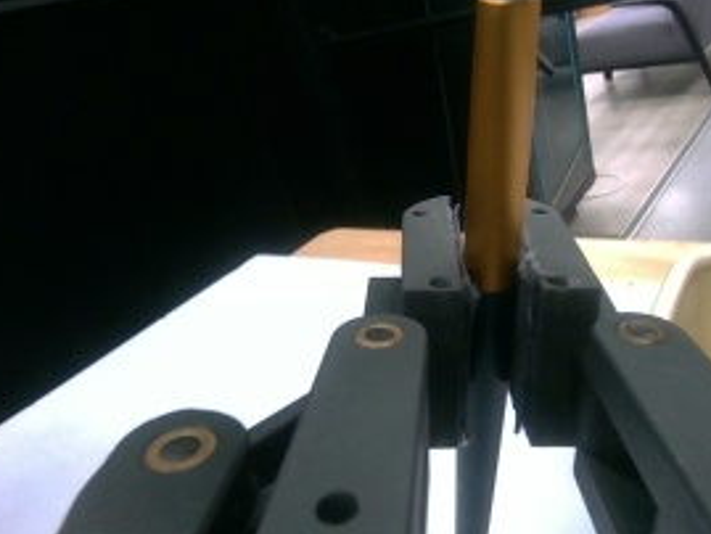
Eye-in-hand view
How far does the brush at pixel column 500, row 117 lie from the point of view of this shot?
8.2 centimetres
So how far away from us is pixel column 437, row 432 in this picture?
8.7 centimetres
Give the depth of pixel column 339, row 122 relative to the camera.
148.5 centimetres
At what distance from the camera does pixel column 450, row 51 appear?
130.2 centimetres
Which is at less depth: pixel column 109, row 374 or pixel column 397, row 360?
pixel column 397, row 360
What distance separates pixel column 178, row 226 from the camera?
131.3 centimetres
Find the distance between pixel column 651, row 302 and the camera.
35.0 centimetres
